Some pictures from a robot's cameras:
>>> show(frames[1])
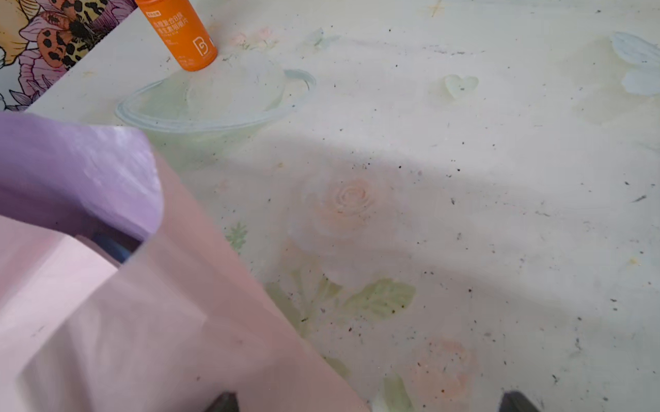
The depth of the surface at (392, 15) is 435 millimetres.
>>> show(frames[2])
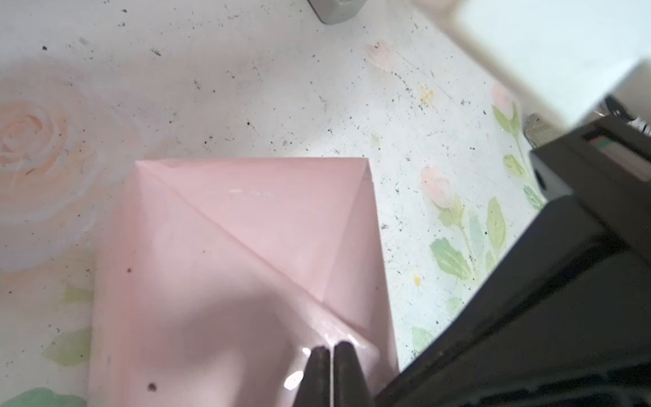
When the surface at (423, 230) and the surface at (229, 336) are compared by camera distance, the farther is the surface at (423, 230).
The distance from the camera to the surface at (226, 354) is 98 millimetres.
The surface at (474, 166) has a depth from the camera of 401 millimetres.
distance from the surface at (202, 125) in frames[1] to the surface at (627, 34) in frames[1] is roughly 459 millimetres
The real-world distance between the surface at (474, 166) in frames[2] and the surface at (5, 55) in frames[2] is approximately 387 millimetres.
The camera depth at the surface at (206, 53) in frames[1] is 481 millimetres.
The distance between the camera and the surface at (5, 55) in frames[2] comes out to 199 millimetres.
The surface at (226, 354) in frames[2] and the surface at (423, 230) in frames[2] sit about 265 millimetres from each other.
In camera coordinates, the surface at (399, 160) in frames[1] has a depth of 315 millimetres.
